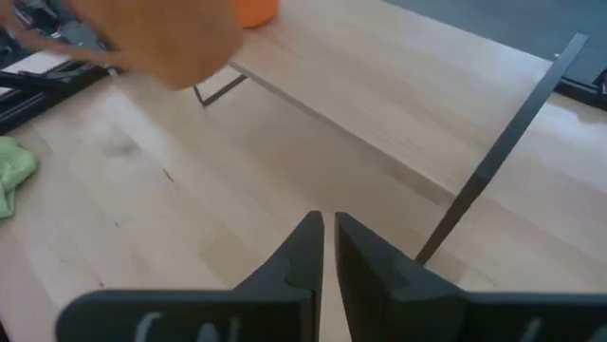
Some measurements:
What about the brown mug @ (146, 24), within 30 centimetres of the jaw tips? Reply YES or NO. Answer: YES
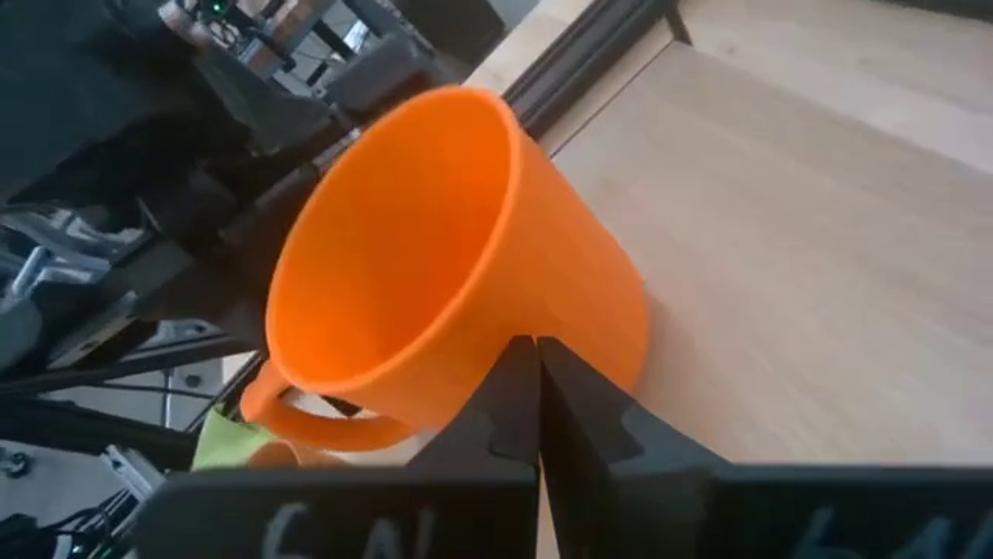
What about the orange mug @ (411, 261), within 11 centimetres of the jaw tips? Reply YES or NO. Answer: YES
